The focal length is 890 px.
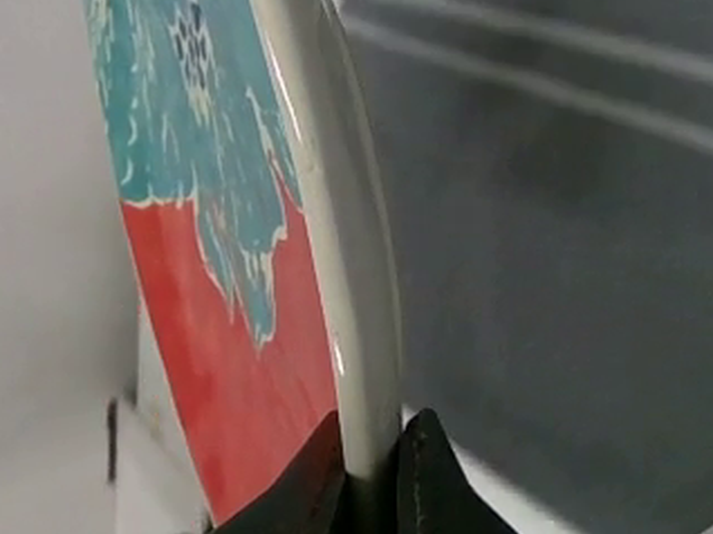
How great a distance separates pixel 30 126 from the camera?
0.71 metres

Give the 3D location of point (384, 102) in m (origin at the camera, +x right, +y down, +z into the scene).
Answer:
(0.014, -0.078, 0.426)

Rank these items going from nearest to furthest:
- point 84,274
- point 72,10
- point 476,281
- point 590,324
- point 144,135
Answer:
point 144,135
point 590,324
point 476,281
point 72,10
point 84,274

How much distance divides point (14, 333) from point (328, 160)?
2.328ft

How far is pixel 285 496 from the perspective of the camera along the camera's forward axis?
10.3 centimetres

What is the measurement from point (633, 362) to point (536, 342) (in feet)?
0.16

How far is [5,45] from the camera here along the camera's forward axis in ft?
2.23

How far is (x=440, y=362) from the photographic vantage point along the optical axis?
418mm

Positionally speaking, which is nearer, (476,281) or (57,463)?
(476,281)

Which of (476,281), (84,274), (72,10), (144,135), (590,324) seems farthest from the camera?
(84,274)

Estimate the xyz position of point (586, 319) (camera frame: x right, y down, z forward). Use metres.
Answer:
(0.088, 0.020, 0.336)

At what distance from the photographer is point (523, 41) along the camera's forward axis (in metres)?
0.34

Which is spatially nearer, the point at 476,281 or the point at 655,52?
the point at 655,52

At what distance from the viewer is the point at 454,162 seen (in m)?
0.39

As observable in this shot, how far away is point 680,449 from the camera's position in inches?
11.98

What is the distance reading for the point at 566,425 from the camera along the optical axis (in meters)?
0.35

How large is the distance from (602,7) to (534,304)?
11.8 centimetres

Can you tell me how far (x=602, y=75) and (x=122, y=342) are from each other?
0.60m

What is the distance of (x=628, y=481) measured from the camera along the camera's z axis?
1.069 ft

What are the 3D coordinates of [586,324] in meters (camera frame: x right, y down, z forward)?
(0.088, 0.022, 0.336)

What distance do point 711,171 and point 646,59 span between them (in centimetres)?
4.5

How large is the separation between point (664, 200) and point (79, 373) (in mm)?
635

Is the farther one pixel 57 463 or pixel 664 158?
pixel 57 463
